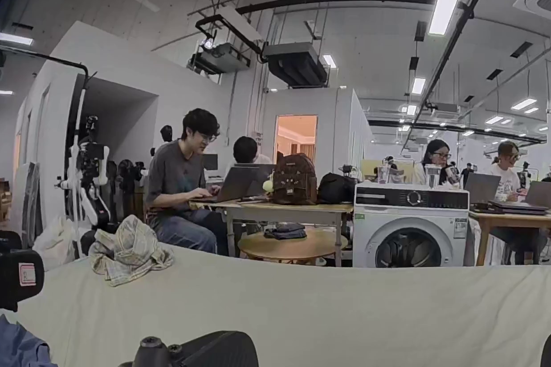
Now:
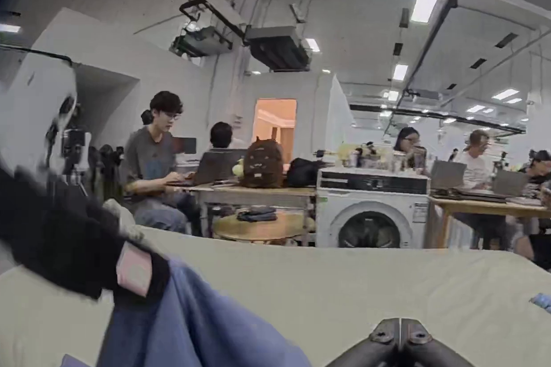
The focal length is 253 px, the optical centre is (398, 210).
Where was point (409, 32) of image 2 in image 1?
[425, 45]
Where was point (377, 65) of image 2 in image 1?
[394, 80]
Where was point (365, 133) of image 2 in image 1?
[385, 148]
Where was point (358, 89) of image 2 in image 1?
[376, 104]
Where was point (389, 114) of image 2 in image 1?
[407, 129]
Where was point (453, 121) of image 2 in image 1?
[471, 133]
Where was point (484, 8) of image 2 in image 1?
[499, 17]
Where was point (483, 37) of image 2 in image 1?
[498, 47]
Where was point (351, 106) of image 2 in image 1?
[370, 122]
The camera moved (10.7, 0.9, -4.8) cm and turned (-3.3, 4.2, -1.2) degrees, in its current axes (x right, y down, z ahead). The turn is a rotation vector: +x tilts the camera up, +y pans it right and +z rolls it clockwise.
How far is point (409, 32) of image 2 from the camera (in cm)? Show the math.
Same point in image 1: (425, 45)
Lens distortion: too large to triangulate
Estimated depth ≈ 588.1 cm
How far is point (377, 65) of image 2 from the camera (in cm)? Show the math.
Same point in image 1: (394, 80)
Lens distortion: too large to triangulate
Estimated depth ≈ 656.1 cm
